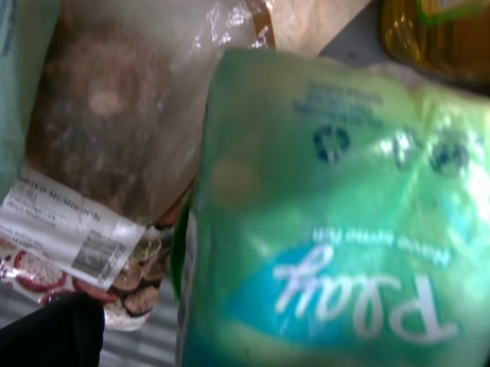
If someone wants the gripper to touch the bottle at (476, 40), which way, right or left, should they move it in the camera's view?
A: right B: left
A: right

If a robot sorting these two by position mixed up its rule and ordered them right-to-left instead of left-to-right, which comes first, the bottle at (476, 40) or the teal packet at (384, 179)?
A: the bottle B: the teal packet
A: the bottle

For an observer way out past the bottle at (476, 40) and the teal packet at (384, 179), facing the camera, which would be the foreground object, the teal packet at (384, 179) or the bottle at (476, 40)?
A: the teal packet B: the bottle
B: the bottle

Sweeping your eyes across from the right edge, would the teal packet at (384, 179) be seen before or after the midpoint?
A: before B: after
A: before

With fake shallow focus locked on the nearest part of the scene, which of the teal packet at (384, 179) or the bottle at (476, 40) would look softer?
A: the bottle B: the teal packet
A: the bottle

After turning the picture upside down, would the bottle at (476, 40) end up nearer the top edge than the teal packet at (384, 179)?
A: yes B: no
B: no

